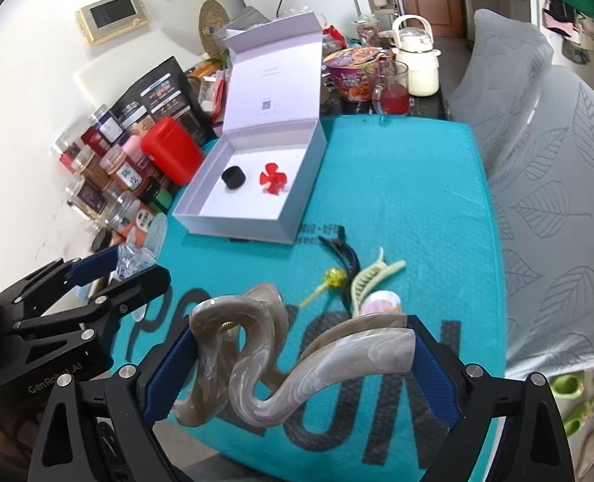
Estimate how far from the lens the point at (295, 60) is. 419 millimeters
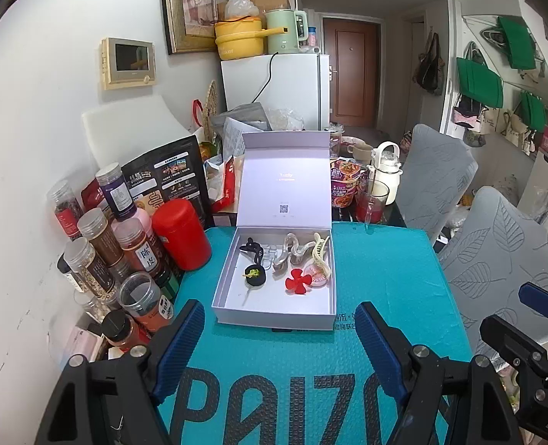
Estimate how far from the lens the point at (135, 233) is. 373 millimeters
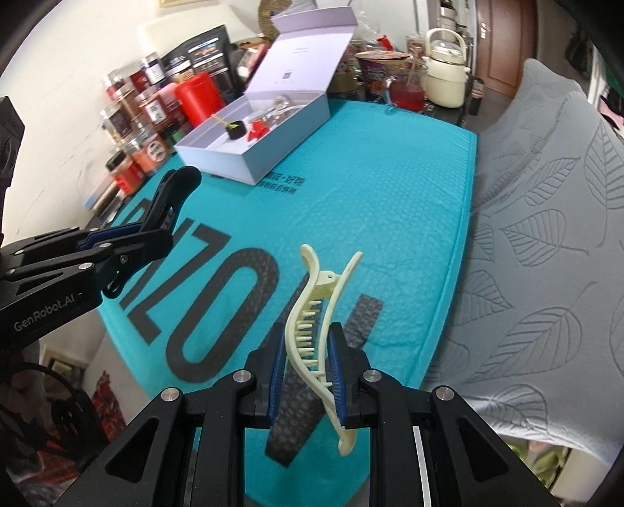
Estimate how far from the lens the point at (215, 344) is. 223 millimeters
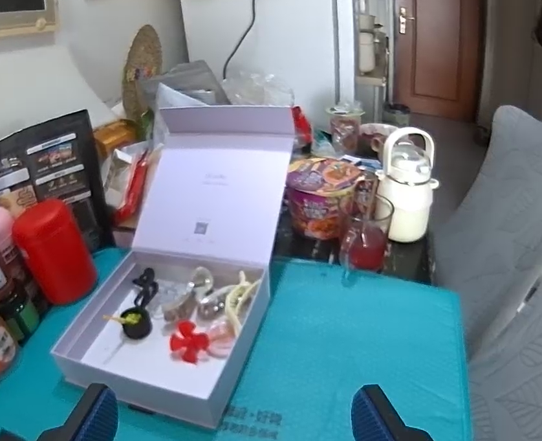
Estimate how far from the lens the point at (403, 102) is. 3771 millimeters
